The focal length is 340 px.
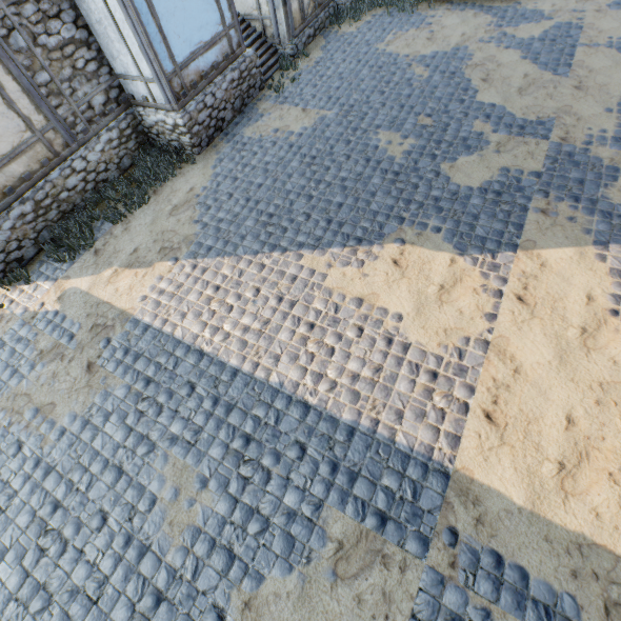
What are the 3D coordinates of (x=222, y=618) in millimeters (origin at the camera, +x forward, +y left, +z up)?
(3817, 1002, -3481)

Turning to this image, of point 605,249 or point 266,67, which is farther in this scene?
point 266,67

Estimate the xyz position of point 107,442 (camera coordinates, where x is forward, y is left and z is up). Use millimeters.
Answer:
(5020, 3071, -1994)

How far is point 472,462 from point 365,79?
32.0ft

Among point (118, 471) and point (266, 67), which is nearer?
point (118, 471)

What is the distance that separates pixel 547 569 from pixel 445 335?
9.41 ft

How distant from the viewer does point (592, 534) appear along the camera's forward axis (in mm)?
3814

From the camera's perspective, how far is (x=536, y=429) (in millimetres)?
4400

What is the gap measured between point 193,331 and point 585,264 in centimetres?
656

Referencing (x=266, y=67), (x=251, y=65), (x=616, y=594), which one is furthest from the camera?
(x=266, y=67)

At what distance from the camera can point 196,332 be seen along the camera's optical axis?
19.1 feet

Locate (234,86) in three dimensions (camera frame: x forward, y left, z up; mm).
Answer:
(8814, 2039, 5933)

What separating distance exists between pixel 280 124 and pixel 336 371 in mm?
6947

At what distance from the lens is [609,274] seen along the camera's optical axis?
5375mm

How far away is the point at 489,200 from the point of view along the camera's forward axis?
6475 mm

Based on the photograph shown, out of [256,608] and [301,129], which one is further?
[301,129]

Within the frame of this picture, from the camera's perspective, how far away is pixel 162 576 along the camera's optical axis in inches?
161

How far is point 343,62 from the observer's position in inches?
394

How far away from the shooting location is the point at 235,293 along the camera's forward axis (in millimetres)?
6145

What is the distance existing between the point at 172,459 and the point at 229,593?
5.83 feet

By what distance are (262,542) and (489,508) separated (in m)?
2.74

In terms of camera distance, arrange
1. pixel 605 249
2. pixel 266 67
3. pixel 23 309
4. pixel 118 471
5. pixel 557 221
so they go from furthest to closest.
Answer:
1. pixel 266 67
2. pixel 23 309
3. pixel 557 221
4. pixel 605 249
5. pixel 118 471

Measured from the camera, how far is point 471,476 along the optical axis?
4226 mm
